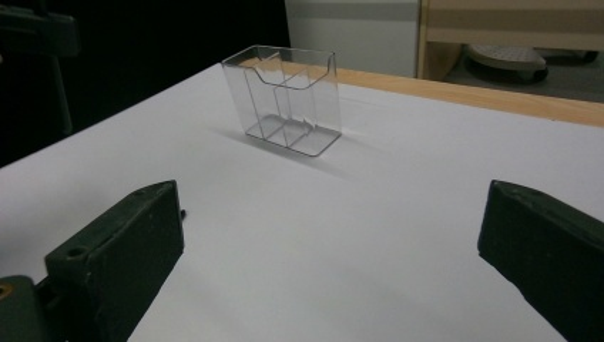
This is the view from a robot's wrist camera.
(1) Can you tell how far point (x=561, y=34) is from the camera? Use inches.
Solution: 43.6 inches
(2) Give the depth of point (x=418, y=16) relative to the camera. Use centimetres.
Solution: 133.4 centimetres
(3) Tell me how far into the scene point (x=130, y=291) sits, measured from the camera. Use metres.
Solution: 0.066 metres
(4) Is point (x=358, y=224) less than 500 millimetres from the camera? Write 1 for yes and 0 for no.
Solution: 1
